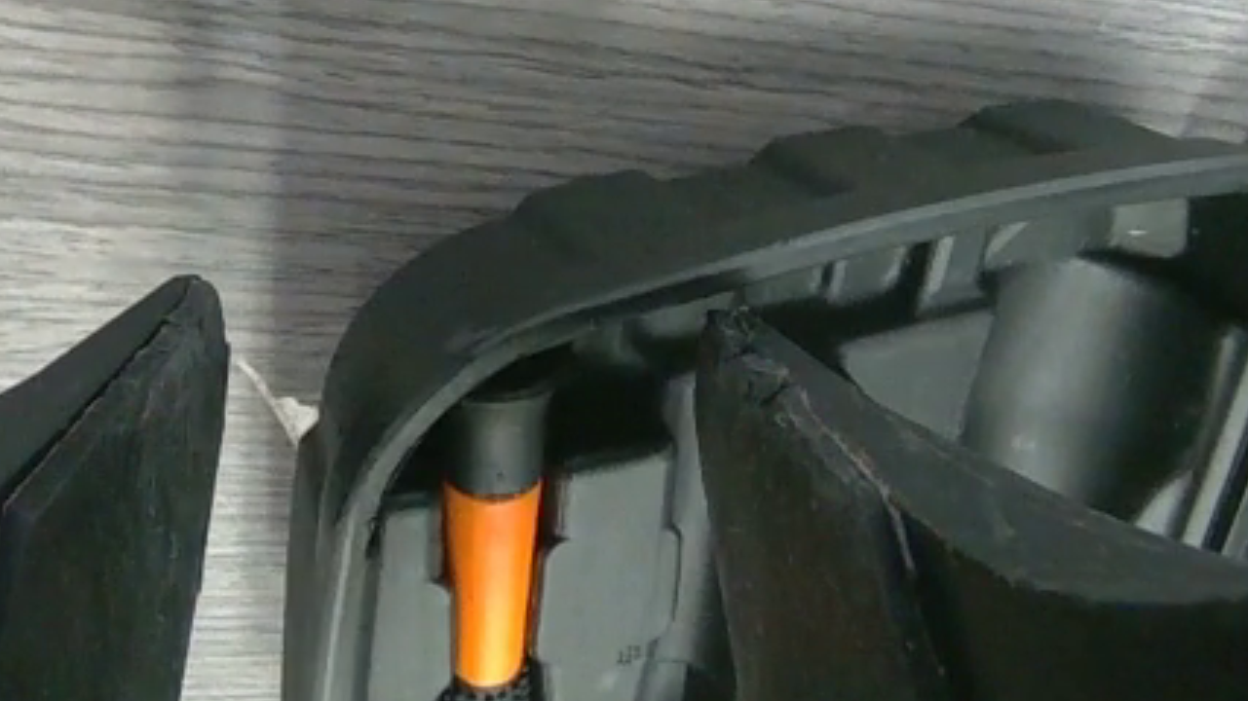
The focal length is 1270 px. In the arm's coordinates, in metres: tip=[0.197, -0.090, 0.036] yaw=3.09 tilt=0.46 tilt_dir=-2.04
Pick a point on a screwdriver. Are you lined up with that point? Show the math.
Screwdriver: at (498, 422)
Going straight down, the gripper lands at: (458, 323)
Error right in the picture ≈ 0.001 m
Error up in the picture ≈ -0.004 m
Picture right, in the arm's axes = (cos(yaw), sin(yaw)) = (cos(3.09), sin(3.09)) = (-0.999, 0.052)
Picture up, in the arm's axes = (-sin(yaw), cos(yaw)) = (-0.052, -0.999)
Move = error right × picture right + error up × picture up = 0.001 × (-0.999, 0.052) + (-0.004) × (-0.052, -0.999) = (-0.001, 0.004) m
New position = tip + move = (0.197, -0.090) + (-0.001, 0.004) = (0.196, -0.086) m
Length of the move = √((-0.001)² + 0.004²) = 0.004 m
Lined up (within 0.02 m)? 0.004 < 0.02, so yes
